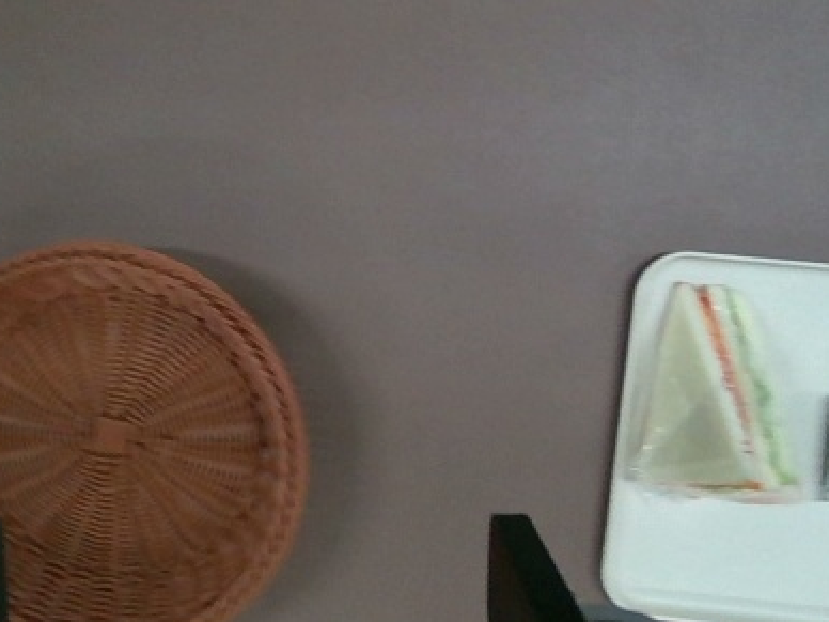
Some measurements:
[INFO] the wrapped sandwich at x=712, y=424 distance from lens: 20.4 inches
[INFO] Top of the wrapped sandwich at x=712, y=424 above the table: 4.2 inches
